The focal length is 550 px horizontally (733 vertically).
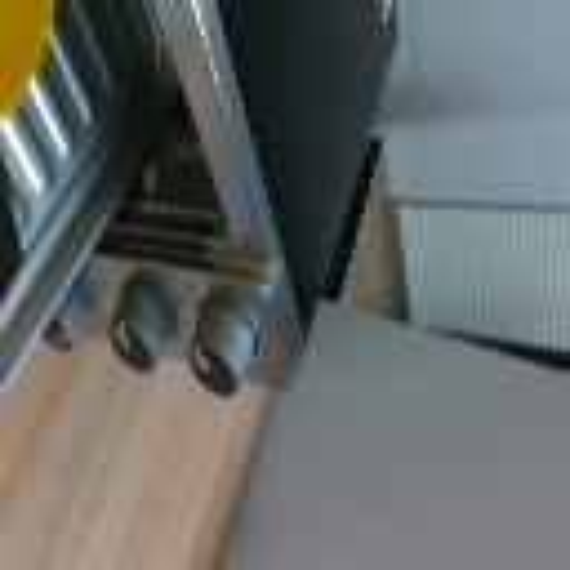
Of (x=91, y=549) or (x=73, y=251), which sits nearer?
(x=73, y=251)

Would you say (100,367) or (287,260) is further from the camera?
(100,367)

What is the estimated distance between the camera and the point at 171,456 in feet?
1.845

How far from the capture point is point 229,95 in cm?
24.3

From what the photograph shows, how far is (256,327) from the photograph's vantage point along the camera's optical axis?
299 millimetres

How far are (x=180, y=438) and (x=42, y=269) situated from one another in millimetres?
308

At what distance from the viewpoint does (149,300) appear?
331 mm

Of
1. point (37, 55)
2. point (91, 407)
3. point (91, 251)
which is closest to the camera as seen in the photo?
point (37, 55)

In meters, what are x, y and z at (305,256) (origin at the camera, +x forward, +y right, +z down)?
(0.321, 0.011, -0.012)

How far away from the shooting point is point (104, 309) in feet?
1.170

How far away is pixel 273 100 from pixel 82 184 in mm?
116

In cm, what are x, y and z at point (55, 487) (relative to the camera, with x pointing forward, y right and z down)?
(44.2, -18.3, 12.2)

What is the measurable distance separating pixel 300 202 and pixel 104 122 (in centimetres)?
11.9

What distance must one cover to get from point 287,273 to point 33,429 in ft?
0.799

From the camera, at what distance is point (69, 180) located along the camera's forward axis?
0.304 metres

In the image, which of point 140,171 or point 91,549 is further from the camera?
point 91,549

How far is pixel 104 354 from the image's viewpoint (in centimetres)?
48.3

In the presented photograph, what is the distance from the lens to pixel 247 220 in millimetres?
271

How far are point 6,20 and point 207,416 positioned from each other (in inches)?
17.22

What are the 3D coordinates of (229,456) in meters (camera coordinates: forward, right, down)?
(0.652, -0.067, 0.153)

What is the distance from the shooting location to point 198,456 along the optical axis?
599 millimetres

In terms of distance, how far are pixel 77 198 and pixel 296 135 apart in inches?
4.89

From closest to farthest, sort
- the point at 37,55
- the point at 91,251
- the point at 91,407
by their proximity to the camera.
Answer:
the point at 37,55
the point at 91,251
the point at 91,407
